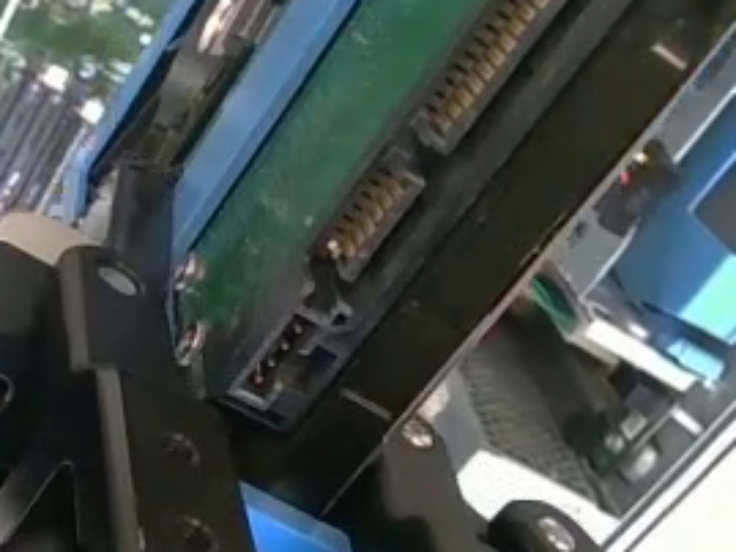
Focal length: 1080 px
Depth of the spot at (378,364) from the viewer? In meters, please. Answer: 0.110 meters, roughly.
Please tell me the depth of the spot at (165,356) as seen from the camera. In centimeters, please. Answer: The spot at (165,356) sits about 9.9 centimeters away.
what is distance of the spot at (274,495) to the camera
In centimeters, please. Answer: Around 11.4 centimeters.
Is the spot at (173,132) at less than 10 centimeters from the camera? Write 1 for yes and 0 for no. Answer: 0
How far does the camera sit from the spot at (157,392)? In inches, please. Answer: Approximately 3.6 inches.
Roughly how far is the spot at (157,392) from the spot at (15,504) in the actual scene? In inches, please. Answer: They're about 0.7 inches apart.
